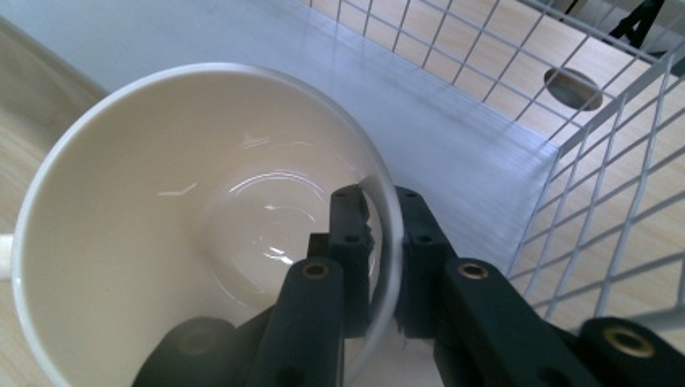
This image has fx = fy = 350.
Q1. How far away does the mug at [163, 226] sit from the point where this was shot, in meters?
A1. roughly 0.161 metres

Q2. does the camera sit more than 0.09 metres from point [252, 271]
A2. yes

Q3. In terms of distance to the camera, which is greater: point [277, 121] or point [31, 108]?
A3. point [31, 108]

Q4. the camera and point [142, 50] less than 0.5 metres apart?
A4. yes

